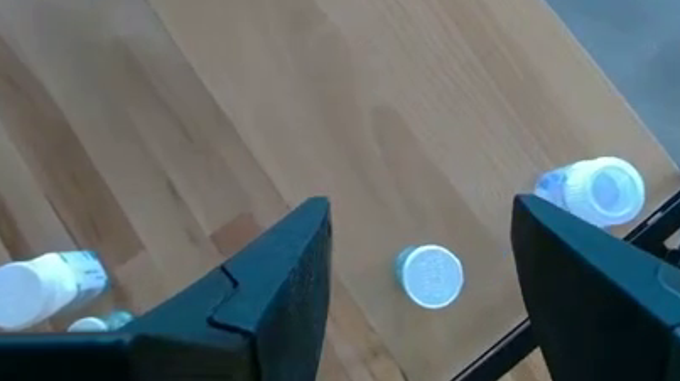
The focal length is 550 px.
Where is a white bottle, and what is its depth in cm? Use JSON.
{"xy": [594, 187], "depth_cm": 25.5}
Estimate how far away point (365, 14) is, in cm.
32.3
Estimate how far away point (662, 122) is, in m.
1.34
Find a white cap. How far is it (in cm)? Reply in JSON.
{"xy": [429, 265], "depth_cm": 23.9}
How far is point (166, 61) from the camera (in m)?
0.46
